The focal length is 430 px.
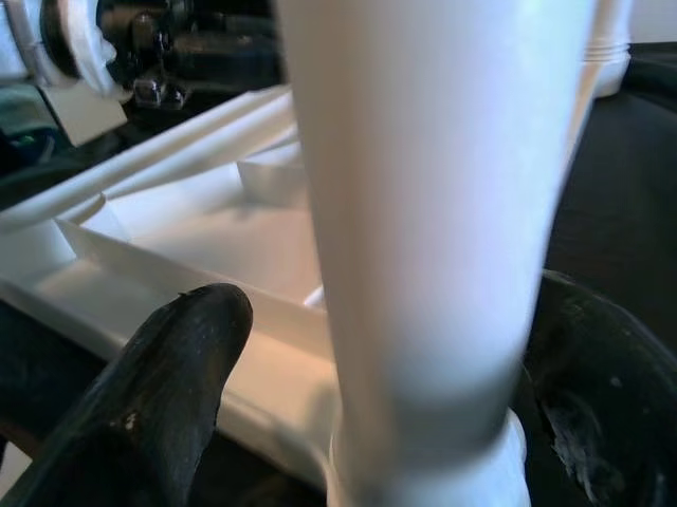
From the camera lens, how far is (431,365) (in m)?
0.07

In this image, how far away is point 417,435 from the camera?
0.07 metres

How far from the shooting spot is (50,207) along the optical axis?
0.30 meters

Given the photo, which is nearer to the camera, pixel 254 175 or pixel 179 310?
pixel 179 310

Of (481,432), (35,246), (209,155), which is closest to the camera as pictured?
(481,432)

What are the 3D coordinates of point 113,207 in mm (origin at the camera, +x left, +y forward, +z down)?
(163, 306, -29)

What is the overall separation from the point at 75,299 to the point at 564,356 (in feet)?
0.88

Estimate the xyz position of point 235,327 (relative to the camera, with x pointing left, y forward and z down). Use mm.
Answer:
(22, 90, 17)

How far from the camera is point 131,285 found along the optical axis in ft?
0.85

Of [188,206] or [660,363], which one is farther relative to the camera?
[188,206]

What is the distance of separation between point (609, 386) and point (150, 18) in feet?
0.76

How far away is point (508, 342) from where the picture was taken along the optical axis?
0.07 metres

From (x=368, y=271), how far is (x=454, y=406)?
2.9 centimetres

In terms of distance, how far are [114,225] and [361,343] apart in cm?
29.1

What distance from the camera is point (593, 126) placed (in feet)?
1.17

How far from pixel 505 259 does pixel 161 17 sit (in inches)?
8.43

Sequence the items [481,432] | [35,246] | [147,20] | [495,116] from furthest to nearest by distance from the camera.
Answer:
[35,246] → [147,20] → [481,432] → [495,116]

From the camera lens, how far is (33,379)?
0.722 feet

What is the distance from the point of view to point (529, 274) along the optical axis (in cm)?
6.8

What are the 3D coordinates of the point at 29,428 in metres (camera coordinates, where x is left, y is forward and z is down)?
(0.147, 0.200, 0.086)

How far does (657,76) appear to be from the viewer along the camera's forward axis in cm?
40.7

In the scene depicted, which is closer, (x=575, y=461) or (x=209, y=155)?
(x=575, y=461)

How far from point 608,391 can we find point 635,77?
1.541 ft
